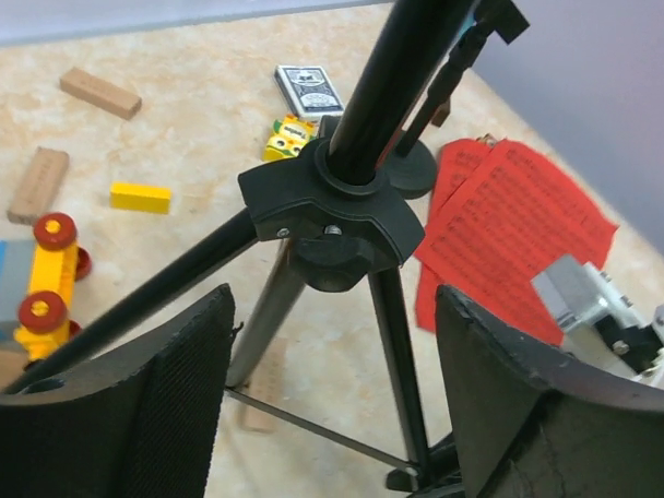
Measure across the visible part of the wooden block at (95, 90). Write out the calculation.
Real size: about 8.1 cm
Endpoints: (63, 76), (138, 110)
Apparent size = sqrt((138 - 63)^2 + (110 - 76)^2) = 82 px
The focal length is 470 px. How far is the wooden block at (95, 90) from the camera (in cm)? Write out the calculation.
Depth = focal length * real size / apparent size = 470 * 8.1 / 82 = 46.4 cm
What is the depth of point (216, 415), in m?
0.124
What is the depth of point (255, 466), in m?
0.348
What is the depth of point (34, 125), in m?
0.449
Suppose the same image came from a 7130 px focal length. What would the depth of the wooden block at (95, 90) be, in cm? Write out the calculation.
Depth = focal length * real size / apparent size = 7130 * 8.1 / 82 = 704.3 cm
